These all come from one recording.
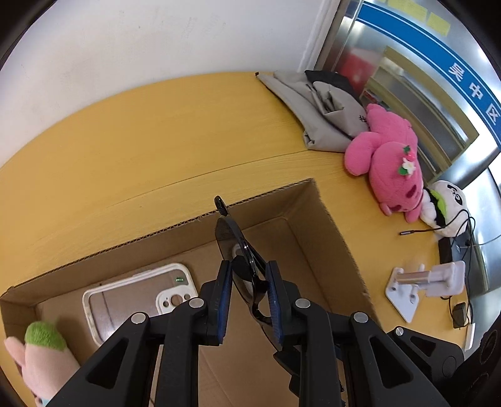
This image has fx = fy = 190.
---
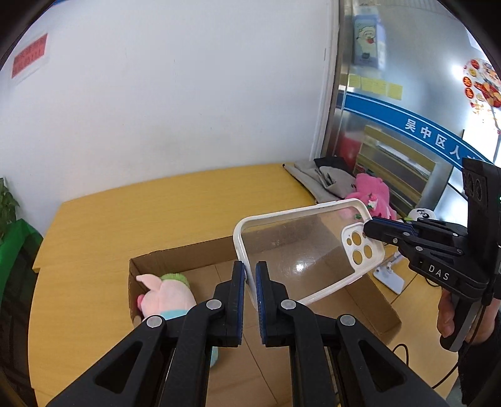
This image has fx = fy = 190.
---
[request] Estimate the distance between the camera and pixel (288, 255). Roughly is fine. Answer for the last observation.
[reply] 5in.
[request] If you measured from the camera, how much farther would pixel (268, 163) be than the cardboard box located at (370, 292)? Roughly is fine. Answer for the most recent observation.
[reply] 24in.
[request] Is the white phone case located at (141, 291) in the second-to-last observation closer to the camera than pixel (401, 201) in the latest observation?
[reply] Yes.
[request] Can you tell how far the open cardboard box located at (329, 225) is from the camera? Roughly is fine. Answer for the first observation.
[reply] 7in.
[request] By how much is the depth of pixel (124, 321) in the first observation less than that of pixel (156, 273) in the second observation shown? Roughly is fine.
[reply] 8in.
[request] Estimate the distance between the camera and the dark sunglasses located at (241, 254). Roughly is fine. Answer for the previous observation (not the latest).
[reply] 4in.
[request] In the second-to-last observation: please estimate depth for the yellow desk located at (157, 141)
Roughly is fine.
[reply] 12in.
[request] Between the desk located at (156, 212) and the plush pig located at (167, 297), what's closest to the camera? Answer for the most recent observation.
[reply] The plush pig.
